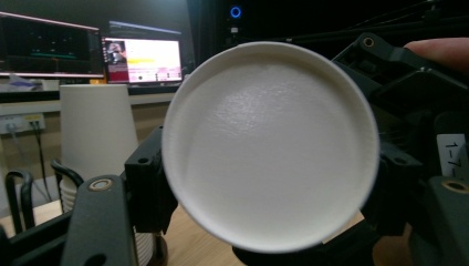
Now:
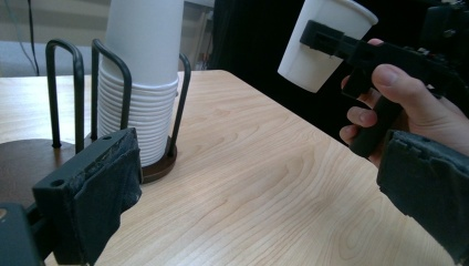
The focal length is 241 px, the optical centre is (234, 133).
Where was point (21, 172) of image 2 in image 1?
out of view
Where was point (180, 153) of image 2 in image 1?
[172, 250]
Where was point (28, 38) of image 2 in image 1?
[40, 175]
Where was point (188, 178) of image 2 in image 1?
out of view
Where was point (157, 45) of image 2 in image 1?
[109, 148]
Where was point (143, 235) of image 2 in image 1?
out of view
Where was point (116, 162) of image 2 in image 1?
on the gripper
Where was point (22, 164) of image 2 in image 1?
out of view
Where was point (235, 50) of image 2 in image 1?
hidden
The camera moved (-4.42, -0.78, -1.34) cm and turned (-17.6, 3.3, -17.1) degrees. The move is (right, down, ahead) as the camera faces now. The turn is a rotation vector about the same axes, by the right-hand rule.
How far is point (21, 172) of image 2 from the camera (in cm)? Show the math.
Match in image 1: out of view, so can't triangulate
Depth by eye ≈ 21.8 cm
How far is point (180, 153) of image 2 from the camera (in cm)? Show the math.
Match in image 1: (172, 250)
Lens distortion: small
With the camera's turn undone = (172, 250) rotated by (17.6, -3.3, 17.1) degrees = (143, 147)
Shift in x = 143 − 180 = -37 px
Pixels from centre = 143 − 234 = -91 px
Depth = (focal length × move right − pixels from centre × move ahead) ÷ shift = (241 × (-4.42) − (-91) × (-1.34)) ÷ (-37) = (-1065.22 − 121.94) ÷ (-37) = -1187.16 ÷ (-37) = 32.1 cm
